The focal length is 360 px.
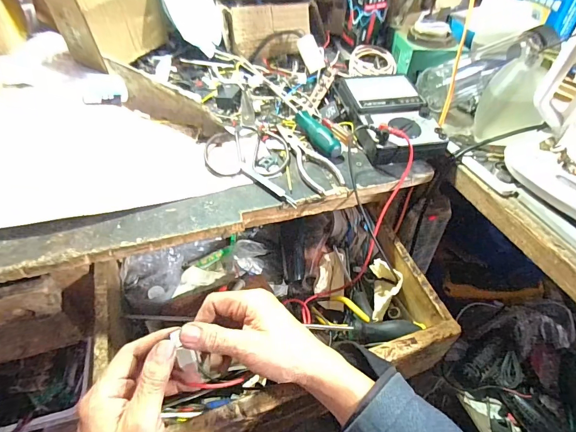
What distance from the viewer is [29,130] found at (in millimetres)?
527

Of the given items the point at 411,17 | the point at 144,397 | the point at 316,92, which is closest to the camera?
the point at 144,397

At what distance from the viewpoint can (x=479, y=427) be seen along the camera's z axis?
2.020 feet

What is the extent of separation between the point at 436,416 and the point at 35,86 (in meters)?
0.724

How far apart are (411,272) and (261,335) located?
240mm

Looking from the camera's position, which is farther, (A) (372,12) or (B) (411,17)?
(B) (411,17)

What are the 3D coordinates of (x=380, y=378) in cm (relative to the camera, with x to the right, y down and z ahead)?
(8.8, 15.4, 34.3)

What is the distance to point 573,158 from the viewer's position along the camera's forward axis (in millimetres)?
434

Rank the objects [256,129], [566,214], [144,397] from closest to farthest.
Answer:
1. [144,397]
2. [566,214]
3. [256,129]

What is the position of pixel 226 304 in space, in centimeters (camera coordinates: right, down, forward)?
(-5.9, 8.6, 35.7)

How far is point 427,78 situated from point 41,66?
63.7 cm

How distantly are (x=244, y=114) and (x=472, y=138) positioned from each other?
1.125ft

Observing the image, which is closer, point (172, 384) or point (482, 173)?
point (172, 384)

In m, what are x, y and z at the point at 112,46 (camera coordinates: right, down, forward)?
(-0.284, -0.276, 0.602)

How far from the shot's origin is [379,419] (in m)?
0.314

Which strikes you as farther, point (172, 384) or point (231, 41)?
point (231, 41)

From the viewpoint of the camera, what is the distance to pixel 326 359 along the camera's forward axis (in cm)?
34.3

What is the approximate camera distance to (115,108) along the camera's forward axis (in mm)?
562

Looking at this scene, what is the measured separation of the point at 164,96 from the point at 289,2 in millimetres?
284

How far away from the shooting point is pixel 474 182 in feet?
1.538

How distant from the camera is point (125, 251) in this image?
394 millimetres

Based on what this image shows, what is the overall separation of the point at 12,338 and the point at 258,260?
1.057 feet

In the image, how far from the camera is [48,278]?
45.3cm
